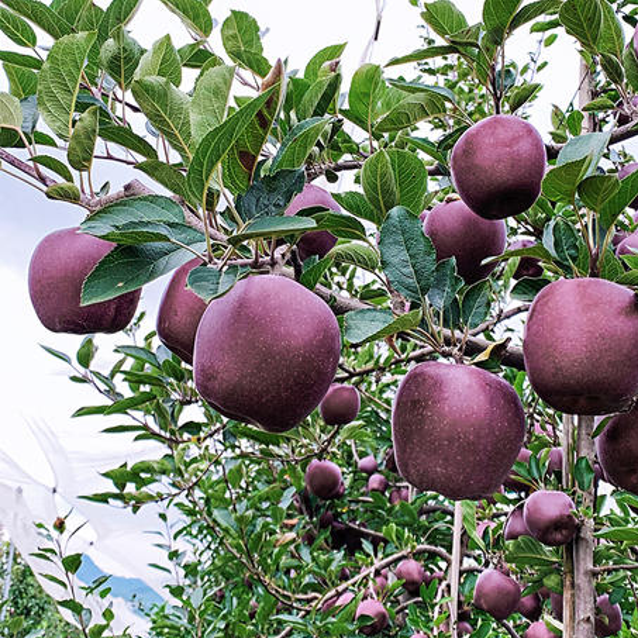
In this image, is the dark purple apple at pixel (x=266, y=352) narrower than 40mm? Answer in JSON.
=> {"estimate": false}
What depth would a depth sensor at the camera report for the dark purple apple at pixel (x=266, y=352)? Use millimetres. Answer in JSON.
=> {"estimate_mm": 598}
